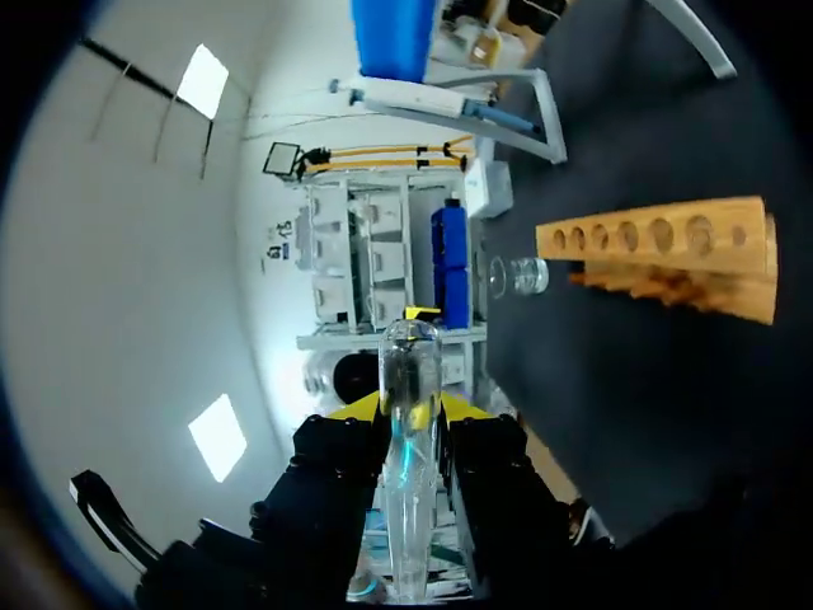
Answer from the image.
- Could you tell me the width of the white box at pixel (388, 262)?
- 8.9in
